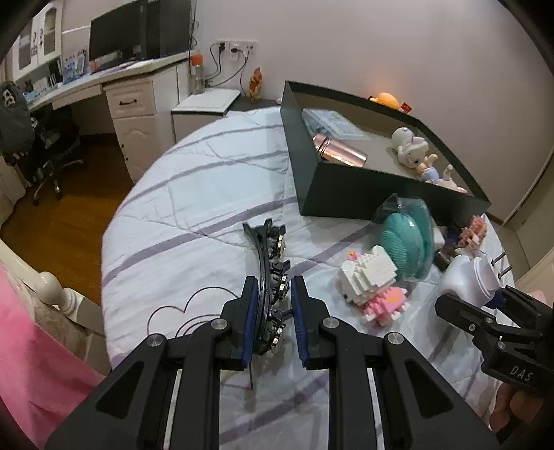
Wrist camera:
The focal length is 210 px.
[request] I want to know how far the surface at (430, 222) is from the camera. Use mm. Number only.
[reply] 132
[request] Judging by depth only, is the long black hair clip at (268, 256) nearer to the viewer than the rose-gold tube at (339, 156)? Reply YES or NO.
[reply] YES
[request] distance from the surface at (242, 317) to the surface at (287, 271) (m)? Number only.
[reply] 0.066
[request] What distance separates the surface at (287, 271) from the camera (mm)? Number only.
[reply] 143
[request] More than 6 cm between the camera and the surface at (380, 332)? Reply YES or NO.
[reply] YES
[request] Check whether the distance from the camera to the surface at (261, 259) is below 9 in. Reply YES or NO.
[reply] YES
